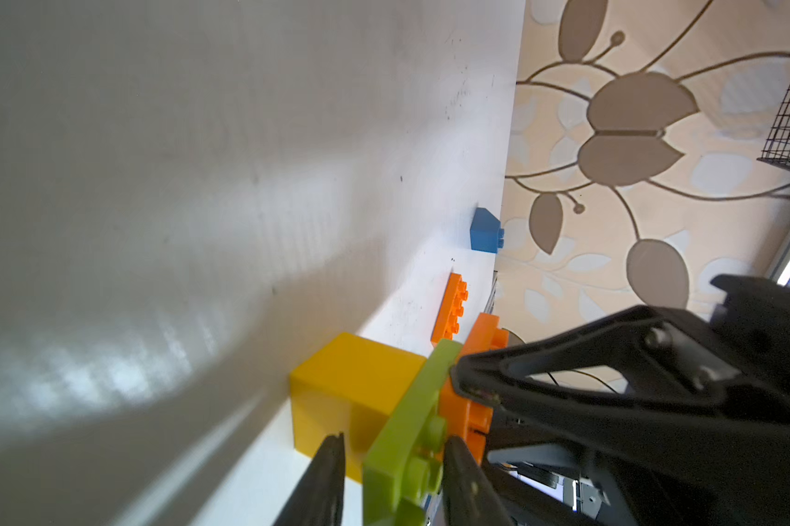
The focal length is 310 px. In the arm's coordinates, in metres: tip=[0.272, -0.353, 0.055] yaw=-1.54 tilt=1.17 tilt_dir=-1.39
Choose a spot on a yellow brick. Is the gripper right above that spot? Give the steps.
Yellow brick: at (351, 384)
Where the gripper would land: (316, 422)
Offset right in the picture ≈ 0.003 m
Offset up in the picture ≈ 0.017 m
Picture right, in the arm's axes = (cos(yaw), sin(yaw)) = (cos(-1.54), sin(-1.54)) = (0.031, -1.000)
Picture up, in the arm's axes = (-sin(yaw), cos(yaw)) = (1.000, 0.031)
Move = offset right × picture right + offset up × picture up = 0.003 × (0.031, -1.000) + 0.017 × (1.000, 0.031) = (0.017, -0.002) m
New position = tip + move = (0.272, -0.353) + (0.017, -0.002) = (0.289, -0.355) m
Distance to move = √(0.017² + (-0.002)²) = 0.017 m
Lined up (within 0.02 m)? 0.017 < 0.02, so yes
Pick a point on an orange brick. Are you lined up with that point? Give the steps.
Orange brick: at (463, 412)
Where the gripper would land: (316, 422)
Offset right in the picture ≈ 0.011 m
Offset up in the picture ≈ 0.011 m
Picture right, in the arm's axes = (cos(yaw), sin(yaw)) = (cos(-1.54), sin(-1.54)) = (0.031, -1.000)
Picture up, in the arm's axes = (-sin(yaw), cos(yaw)) = (1.000, 0.031)
Move = offset right × picture right + offset up × picture up = 0.011 × (0.031, -1.000) + 0.011 × (1.000, 0.031) = (0.011, -0.011) m
New position = tip + move = (0.272, -0.353) + (0.011, -0.011) = (0.283, -0.364) m
Distance to move = √(0.011² + (-0.011)²) = 0.016 m
Lined up (within 0.02 m)? 0.016 < 0.02, so yes
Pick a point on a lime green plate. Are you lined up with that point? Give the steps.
Lime green plate: at (409, 423)
Where the gripper would land: (316, 422)
Offset right in the picture ≈ -0.005 m (measured in the arm's xy plane; from this camera angle, the point appears right of the landing spot)
Offset up in the picture ≈ 0.017 m
Picture right, in the arm's axes = (cos(yaw), sin(yaw)) = (cos(-1.54), sin(-1.54)) = (0.031, -1.000)
Picture up, in the arm's axes = (-sin(yaw), cos(yaw)) = (1.000, 0.031)
Move = offset right × picture right + offset up × picture up = -0.005 × (0.031, -1.000) + 0.017 × (1.000, 0.031) = (0.017, 0.006) m
New position = tip + move = (0.272, -0.353) + (0.017, 0.006) = (0.289, -0.347) m
Distance to move = √(0.017² + 0.006²) = 0.018 m
Lined up (within 0.02 m)? 0.018 < 0.02, so yes
